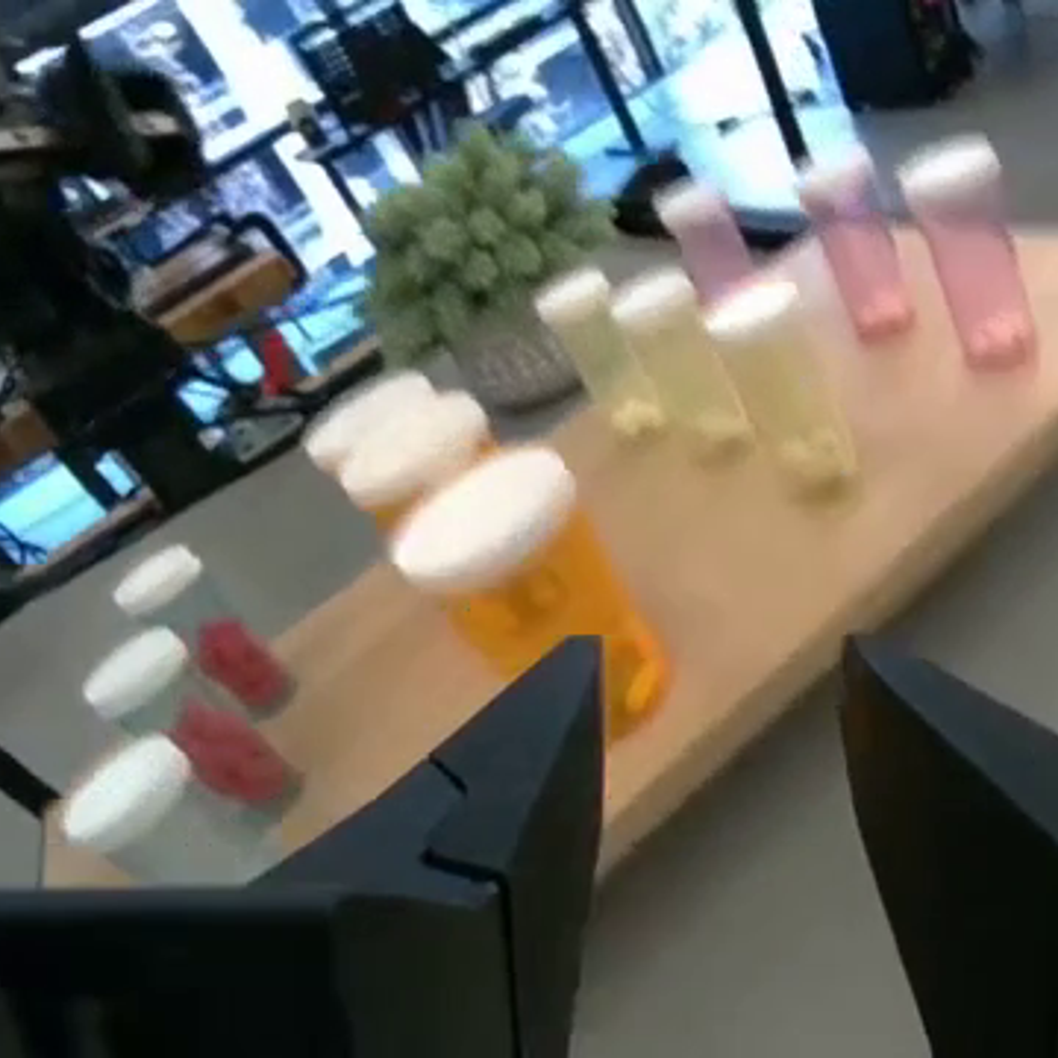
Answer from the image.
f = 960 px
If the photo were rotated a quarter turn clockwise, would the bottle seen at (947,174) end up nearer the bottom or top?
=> bottom
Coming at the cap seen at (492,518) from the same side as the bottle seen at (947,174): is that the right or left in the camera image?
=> right
